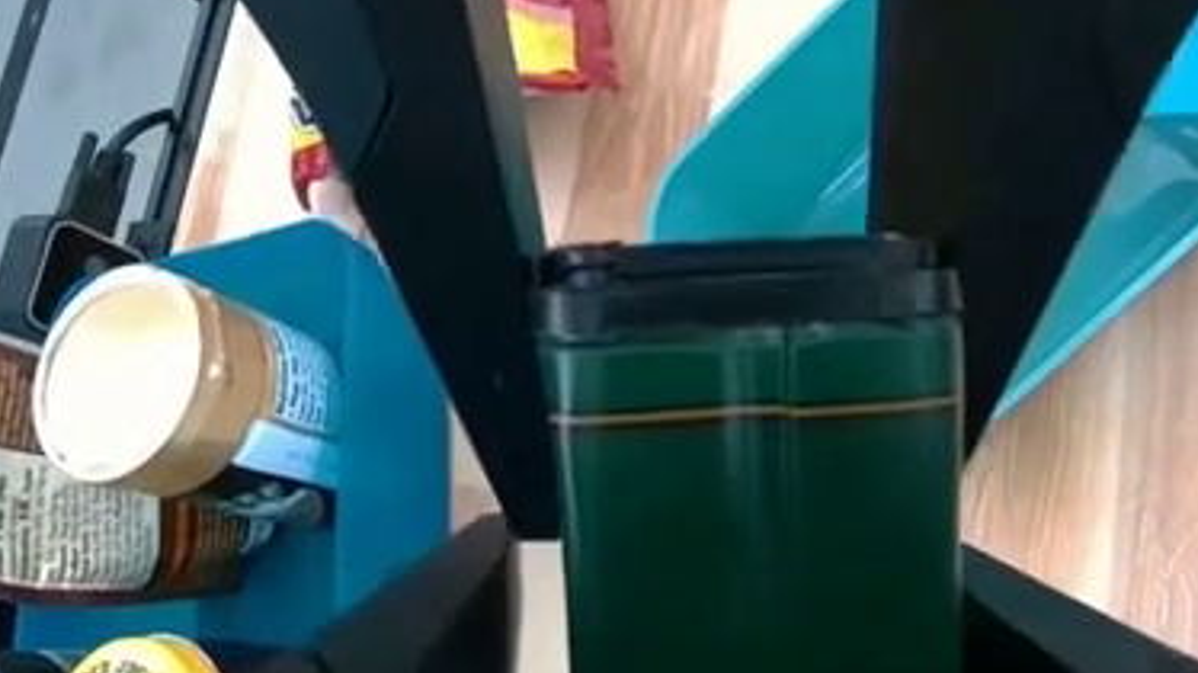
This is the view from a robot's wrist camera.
How long is the black lid at (818, 280) physically?
(A) 2.8 cm (B) 5.9 cm
(A)
How far into the scene is the black lid at (818, 280), counting from the camera?
(A) 3.2 cm (B) 6.9 cm (C) 15.0 cm
(B)
